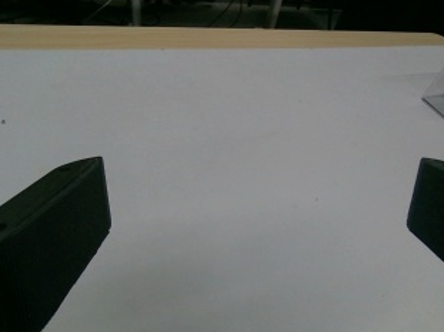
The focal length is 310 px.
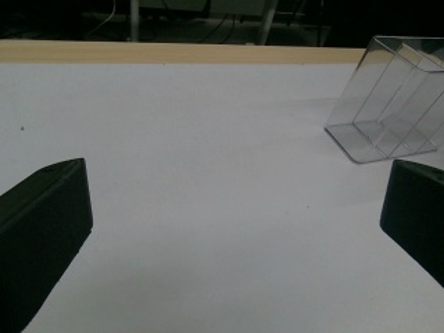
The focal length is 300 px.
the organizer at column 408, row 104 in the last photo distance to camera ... 245 millimetres
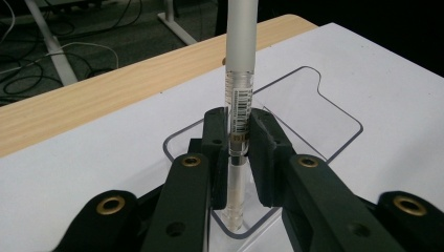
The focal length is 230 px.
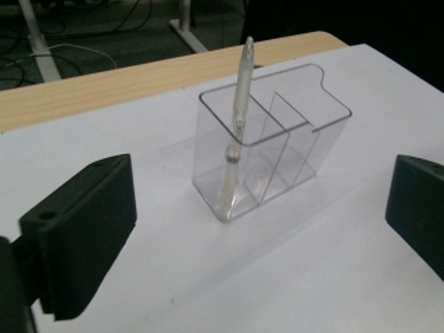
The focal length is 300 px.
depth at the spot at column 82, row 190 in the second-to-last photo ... 198 millimetres
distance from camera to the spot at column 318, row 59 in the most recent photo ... 491 millimetres
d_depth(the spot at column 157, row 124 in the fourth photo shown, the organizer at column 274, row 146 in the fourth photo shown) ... 131 millimetres
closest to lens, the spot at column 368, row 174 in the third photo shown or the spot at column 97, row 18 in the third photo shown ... The spot at column 368, row 174 in the third photo shown
